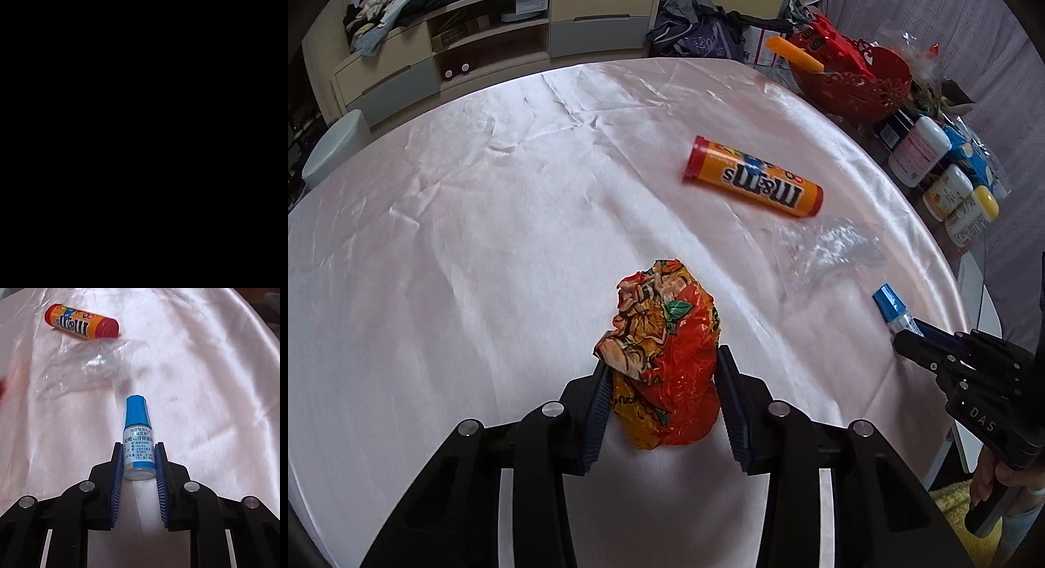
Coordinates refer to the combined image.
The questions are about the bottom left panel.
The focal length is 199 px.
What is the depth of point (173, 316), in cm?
20.1
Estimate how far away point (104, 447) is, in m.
0.14
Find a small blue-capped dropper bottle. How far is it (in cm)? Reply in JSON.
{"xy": [138, 444], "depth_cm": 11.3}
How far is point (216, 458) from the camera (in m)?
0.12
